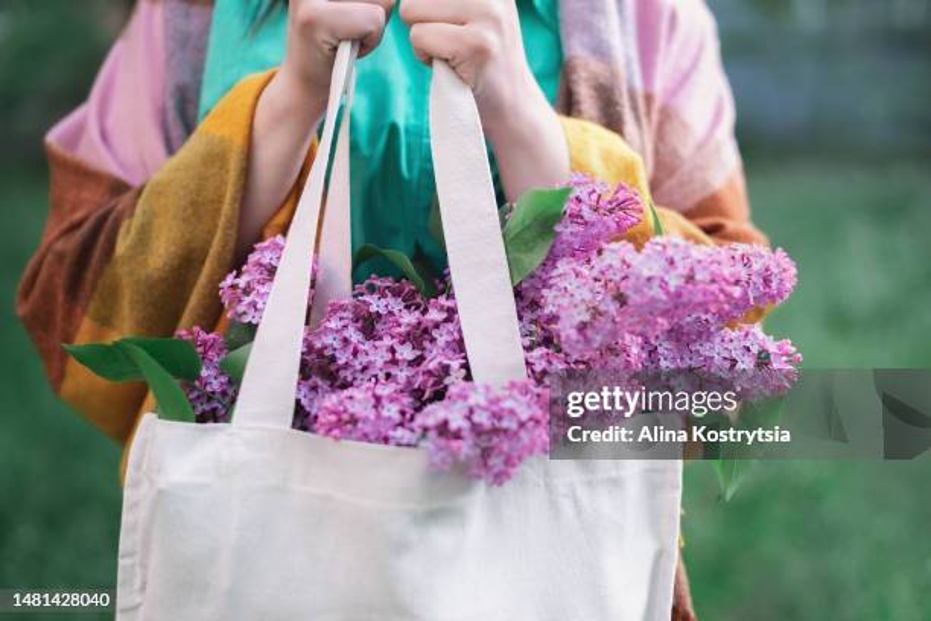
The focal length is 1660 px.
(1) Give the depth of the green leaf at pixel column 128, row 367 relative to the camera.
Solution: About 111.9 cm
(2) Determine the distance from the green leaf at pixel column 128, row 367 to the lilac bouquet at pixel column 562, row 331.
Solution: About 30.4 cm
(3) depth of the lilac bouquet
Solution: About 101.9 cm
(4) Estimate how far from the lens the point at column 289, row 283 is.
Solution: About 107.2 cm
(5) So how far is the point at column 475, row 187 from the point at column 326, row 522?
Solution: About 23.9 cm
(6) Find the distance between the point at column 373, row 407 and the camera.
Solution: About 102.9 cm
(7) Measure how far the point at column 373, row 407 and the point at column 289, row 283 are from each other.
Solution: About 10.5 cm
